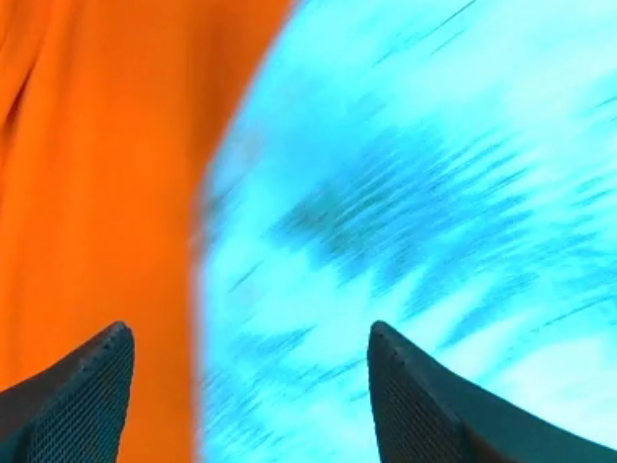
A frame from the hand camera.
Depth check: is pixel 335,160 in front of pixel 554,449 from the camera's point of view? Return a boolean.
False

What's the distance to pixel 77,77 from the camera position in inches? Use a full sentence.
Relative to the camera, pixel 77,77 sits at a depth of 9.3 inches.

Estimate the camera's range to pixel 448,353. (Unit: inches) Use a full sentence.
The z-distance from the camera to pixel 448,353 is 10.0 inches.

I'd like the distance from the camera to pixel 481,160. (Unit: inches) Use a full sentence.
The camera's distance to pixel 481,160 comes out to 9.5 inches.

